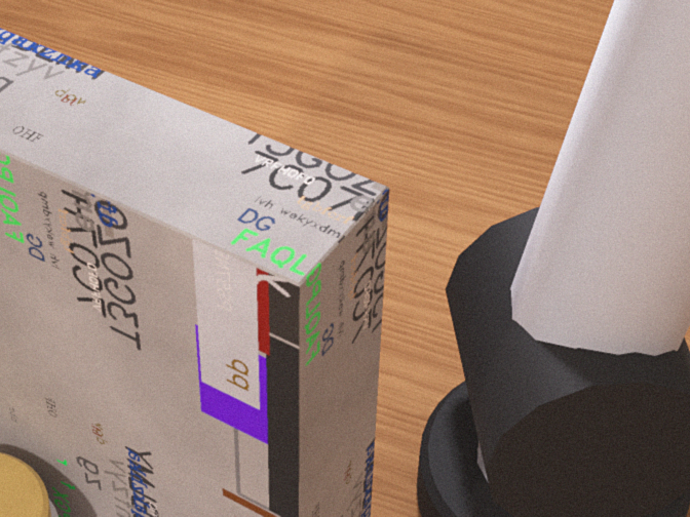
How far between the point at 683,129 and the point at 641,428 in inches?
5.86

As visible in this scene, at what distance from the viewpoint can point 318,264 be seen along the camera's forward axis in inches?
17.63

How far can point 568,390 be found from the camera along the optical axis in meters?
0.61

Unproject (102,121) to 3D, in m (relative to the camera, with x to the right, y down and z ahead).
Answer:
(-0.081, -0.046, 0.494)

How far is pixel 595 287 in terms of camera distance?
0.60 m

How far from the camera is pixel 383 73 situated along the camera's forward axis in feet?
3.34

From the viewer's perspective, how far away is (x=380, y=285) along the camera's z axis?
50.2 cm

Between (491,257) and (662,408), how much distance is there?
0.360 ft

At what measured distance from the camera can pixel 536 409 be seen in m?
0.62

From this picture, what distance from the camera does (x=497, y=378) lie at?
0.65 metres

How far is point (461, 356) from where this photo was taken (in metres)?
0.69

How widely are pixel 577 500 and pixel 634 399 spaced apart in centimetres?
6.9

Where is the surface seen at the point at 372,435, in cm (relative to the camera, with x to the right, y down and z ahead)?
(1.0, 6.7, 55.7)

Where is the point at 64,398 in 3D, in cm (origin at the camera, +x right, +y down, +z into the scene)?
(-10.6, 5.3, 55.9)

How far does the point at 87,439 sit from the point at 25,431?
0.124ft

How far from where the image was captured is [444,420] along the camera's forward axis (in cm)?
74.8

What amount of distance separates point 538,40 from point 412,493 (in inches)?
16.36

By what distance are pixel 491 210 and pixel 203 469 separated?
0.42m
